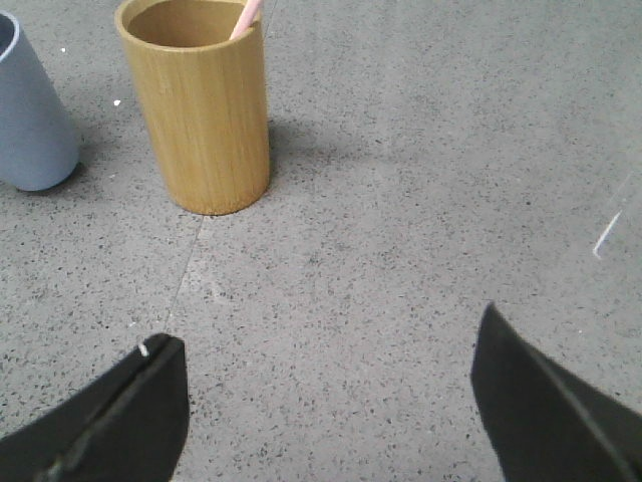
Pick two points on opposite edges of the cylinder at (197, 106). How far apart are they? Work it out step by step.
Real size ≈ 7.6 cm
Opposite edges: (142, 109), (266, 103)
Apparent size = √((266 - 142)² + (109 - 103)²) = 124 px
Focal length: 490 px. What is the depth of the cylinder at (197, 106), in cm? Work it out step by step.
Depth = focal length × real size / apparent size = 490 × 7.6 / 124 = 30.0 cm
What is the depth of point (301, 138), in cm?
41.6
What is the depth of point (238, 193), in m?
0.35
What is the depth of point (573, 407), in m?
0.08
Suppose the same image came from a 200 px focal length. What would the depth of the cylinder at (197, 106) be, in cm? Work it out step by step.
Depth = focal length × real size / apparent size = 200 × 7.6 / 124 = 12.3 cm
